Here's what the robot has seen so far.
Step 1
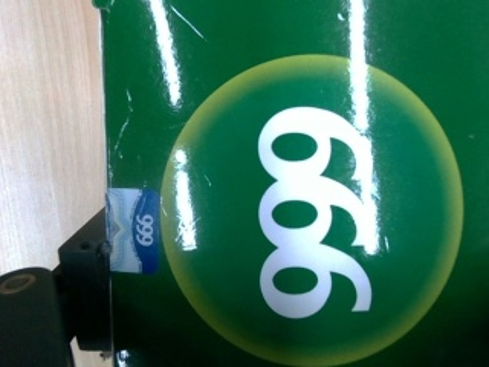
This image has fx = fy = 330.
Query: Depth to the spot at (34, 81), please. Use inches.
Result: Approx. 9.4 inches
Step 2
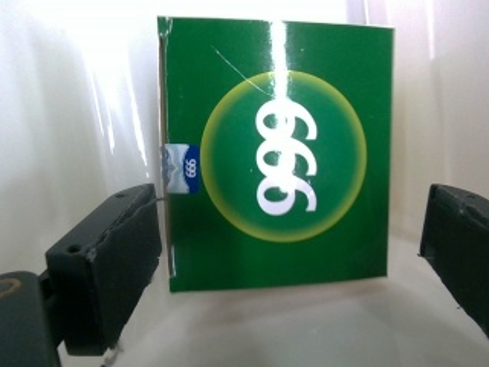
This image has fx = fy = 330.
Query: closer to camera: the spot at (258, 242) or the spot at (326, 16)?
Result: The spot at (258, 242)
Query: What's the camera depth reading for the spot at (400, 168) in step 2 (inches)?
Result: Approx. 7.8 inches
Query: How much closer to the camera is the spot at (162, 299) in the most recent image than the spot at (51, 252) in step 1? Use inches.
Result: 2.0 inches
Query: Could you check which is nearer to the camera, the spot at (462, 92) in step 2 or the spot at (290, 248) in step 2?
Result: The spot at (290, 248) in step 2
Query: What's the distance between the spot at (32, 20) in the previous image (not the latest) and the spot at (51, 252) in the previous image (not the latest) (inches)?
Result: Approx. 6.4 inches
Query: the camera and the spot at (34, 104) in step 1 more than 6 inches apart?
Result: Yep
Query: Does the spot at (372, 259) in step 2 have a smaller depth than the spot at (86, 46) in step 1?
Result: Yep
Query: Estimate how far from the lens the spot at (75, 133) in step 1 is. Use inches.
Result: Approx. 9.6 inches
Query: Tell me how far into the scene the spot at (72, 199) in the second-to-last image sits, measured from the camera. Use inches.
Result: Approx. 9.6 inches
